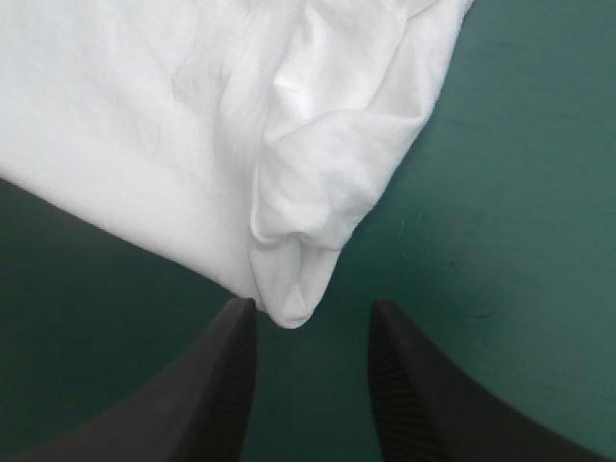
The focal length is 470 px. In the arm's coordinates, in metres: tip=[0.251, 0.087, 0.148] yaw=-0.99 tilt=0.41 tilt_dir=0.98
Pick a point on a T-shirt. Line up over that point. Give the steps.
T-shirt: pixel (145, 125)
Where the gripper would land: (337, 291)
Gap right in the image ~ -0.082 m
Gap up in the image ~ 0.066 m
Image right, in the arm's axes = (cos(yaw), sin(yaw)) = (cos(-0.99), sin(-0.99)) = (0.549, -0.836)
Image up, in the arm's axes = (-sin(yaw), cos(yaw)) = (0.836, 0.549)
Move = gap right * image right + gap up * image up = -0.082 * (0.549, -0.836) + 0.066 * (0.836, 0.549) = (0.010, 0.105) m
New position = tip + move = (0.251, 0.087) + (0.010, 0.105) = (0.261, 0.192) m
Distance to move = sqrt(0.010**2 + 0.105**2) = 0.105 m
Already lined up (within 0.02 m)? 0.105 >= 0.02, so no
